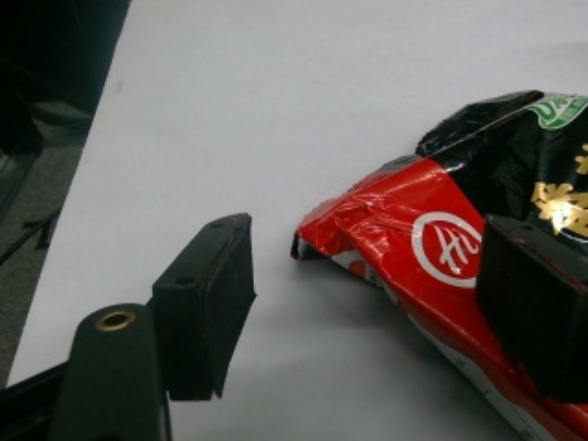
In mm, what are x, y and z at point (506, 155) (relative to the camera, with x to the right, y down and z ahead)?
(76, -23, 137)

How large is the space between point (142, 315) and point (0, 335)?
3.456 feet

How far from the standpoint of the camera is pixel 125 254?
0.495 ft

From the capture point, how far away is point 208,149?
0.628 ft

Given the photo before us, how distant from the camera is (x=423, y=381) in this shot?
0.113 m

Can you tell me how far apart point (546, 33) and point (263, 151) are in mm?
227

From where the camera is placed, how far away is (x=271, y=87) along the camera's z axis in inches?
8.92

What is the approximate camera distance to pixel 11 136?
47.55 inches

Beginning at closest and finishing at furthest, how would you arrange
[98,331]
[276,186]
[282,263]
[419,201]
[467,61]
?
[98,331] → [419,201] → [282,263] → [276,186] → [467,61]

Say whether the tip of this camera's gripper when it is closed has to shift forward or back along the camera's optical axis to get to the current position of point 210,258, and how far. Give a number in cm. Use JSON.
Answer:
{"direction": "back", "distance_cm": 3.6}

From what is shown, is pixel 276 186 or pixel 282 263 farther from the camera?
pixel 276 186

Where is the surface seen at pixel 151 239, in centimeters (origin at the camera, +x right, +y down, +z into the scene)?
(-5.3, 0.7, 15.5)

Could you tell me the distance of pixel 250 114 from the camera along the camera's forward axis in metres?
0.210

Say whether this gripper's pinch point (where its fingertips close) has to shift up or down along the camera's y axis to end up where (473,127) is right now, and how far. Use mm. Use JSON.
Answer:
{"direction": "up", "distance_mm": 45}

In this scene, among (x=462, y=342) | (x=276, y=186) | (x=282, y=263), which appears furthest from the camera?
(x=276, y=186)

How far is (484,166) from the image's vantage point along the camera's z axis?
132mm

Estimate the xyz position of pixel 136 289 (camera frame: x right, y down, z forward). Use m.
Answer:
(-0.053, 0.023, 0.140)

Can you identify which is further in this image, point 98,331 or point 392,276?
point 392,276

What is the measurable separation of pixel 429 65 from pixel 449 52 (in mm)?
25

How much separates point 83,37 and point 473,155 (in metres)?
1.228

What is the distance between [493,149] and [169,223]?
0.409 feet

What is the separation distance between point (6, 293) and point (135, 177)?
1003 millimetres

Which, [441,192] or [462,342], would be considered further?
[441,192]

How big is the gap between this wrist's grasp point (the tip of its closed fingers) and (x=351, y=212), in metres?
0.011

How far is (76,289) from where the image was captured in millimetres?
142

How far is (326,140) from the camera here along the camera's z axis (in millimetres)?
192

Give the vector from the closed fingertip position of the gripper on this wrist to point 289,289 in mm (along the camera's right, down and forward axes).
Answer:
(-21, 16, 25)
